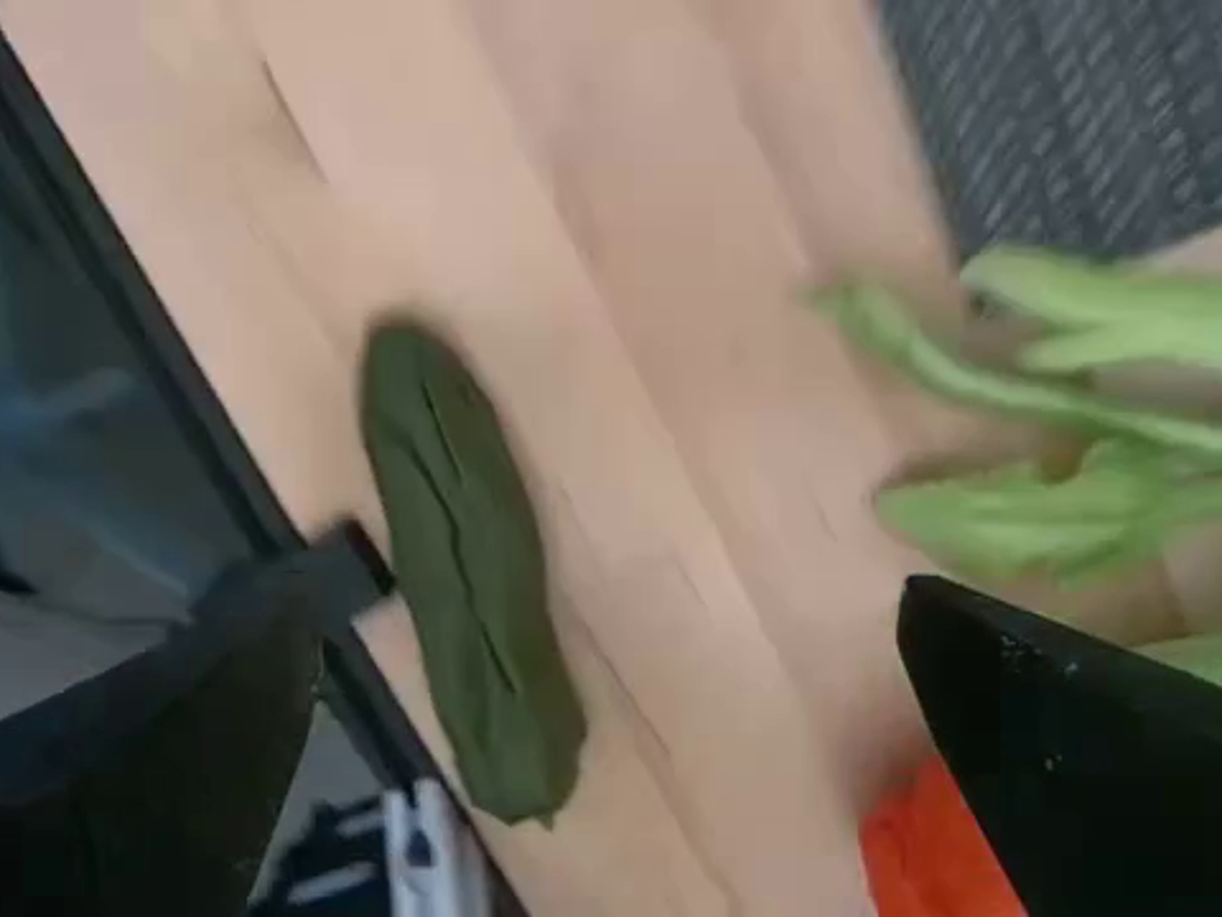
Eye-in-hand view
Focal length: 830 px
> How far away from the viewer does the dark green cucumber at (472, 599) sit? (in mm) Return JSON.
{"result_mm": 200}
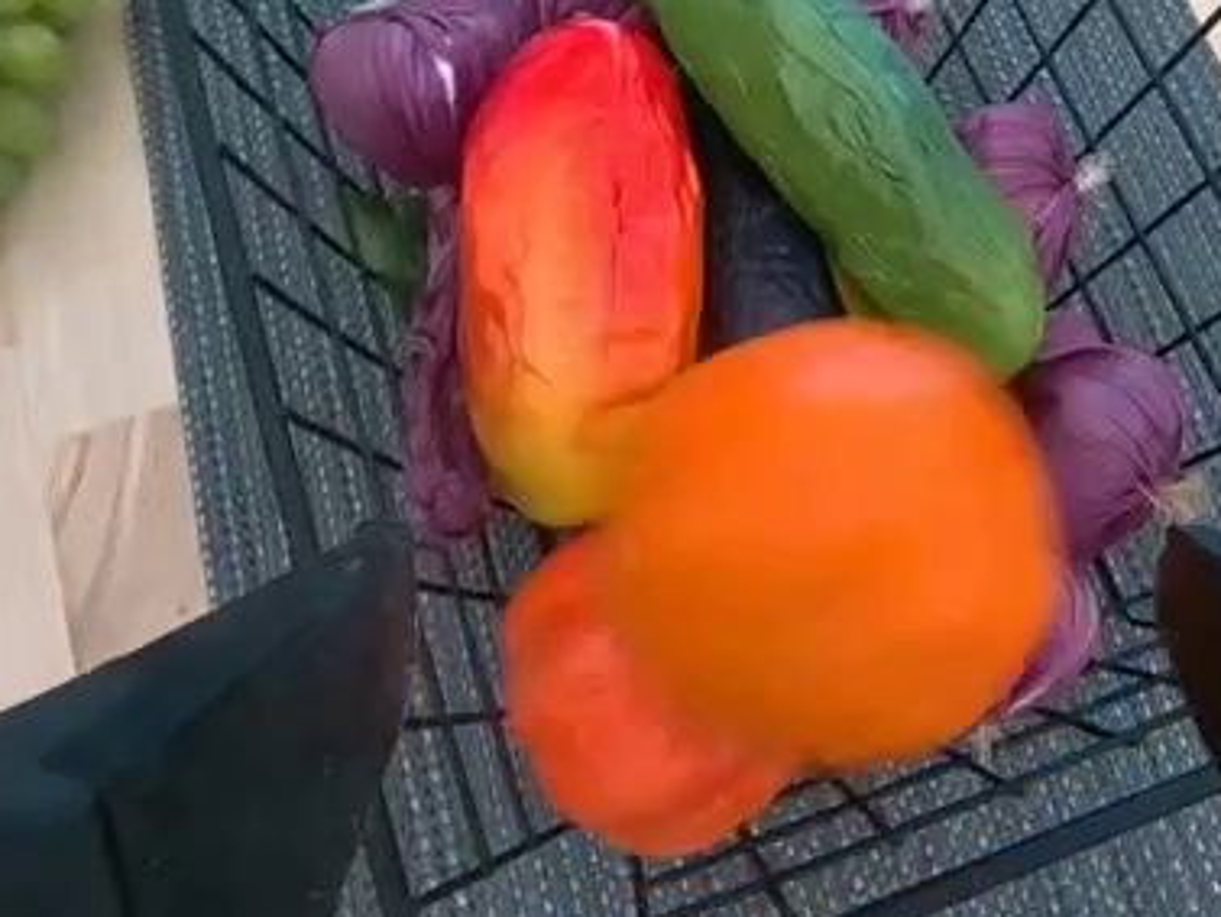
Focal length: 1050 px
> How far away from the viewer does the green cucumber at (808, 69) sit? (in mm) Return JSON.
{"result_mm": 223}
